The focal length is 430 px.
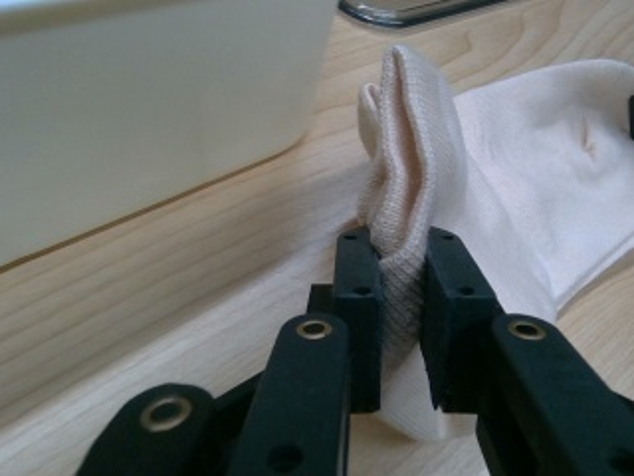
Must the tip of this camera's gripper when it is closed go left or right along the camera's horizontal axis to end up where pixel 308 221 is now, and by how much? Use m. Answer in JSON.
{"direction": "left", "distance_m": 0.022}

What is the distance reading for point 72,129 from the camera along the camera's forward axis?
0.105m

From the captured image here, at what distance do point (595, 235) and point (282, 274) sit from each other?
0.122m

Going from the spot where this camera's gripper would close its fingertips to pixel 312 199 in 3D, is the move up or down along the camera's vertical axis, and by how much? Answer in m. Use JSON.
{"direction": "up", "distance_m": 0.022}

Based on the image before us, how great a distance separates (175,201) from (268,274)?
0.042 metres

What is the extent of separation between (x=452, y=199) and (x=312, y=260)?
55 mm

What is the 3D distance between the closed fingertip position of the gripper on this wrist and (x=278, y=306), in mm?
43

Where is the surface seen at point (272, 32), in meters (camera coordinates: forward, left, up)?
(0.116, 0.012, 0.055)

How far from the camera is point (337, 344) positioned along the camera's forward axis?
0.067 meters

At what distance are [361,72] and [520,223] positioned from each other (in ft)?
0.346

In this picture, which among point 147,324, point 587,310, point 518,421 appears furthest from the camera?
point 587,310

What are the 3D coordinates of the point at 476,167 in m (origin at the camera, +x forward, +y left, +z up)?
(0.153, -0.058, 0.026)

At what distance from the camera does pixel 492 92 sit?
0.171 metres

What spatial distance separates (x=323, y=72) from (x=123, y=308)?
0.445 ft

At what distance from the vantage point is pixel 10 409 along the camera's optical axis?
11.5cm

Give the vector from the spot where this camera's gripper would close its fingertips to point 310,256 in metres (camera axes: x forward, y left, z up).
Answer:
(0.037, 0.021, 0.001)

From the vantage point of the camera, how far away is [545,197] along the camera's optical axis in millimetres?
162

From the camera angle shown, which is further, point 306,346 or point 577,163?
point 577,163

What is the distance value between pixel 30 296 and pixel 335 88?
0.465ft

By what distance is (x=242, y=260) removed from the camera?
0.145 m

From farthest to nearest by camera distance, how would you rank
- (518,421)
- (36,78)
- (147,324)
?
(147,324)
(36,78)
(518,421)

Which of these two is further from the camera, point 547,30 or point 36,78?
point 547,30

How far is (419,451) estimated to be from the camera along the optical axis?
0.117m

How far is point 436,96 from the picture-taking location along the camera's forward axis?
101 mm

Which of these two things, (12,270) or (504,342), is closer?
(504,342)

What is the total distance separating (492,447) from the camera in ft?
0.220

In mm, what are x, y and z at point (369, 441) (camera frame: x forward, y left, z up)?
(120, -15, -57)
